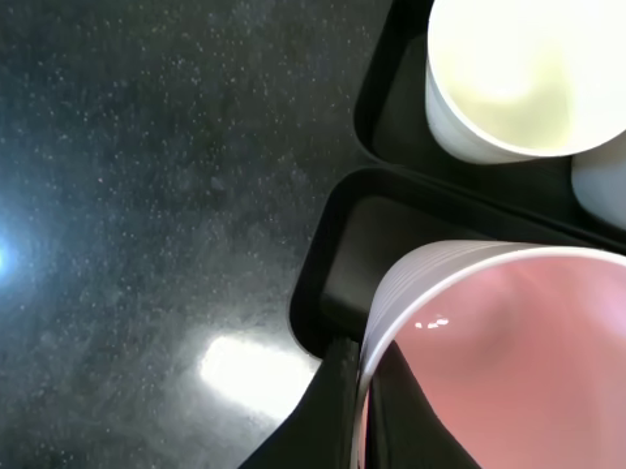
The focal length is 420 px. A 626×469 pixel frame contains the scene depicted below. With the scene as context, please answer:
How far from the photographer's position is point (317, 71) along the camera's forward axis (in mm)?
224

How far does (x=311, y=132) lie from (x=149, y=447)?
18.9 cm

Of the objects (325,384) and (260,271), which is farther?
(260,271)

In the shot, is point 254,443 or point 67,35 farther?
point 67,35

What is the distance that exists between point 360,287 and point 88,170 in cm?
16.2

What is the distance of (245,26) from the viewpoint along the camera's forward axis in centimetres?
23.0

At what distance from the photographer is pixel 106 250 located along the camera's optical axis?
23.7 centimetres

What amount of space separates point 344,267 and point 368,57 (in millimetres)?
111

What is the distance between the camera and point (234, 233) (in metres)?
0.228

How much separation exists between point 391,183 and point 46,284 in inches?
7.70

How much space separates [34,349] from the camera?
24.0cm

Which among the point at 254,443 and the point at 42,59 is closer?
the point at 254,443

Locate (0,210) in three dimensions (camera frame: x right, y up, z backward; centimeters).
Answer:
(-17.4, 1.3, -24.6)

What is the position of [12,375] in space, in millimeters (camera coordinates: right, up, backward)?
(-164, -78, -241)

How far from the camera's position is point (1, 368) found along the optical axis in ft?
0.795

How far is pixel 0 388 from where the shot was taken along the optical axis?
24.2cm

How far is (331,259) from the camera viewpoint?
0.214 metres
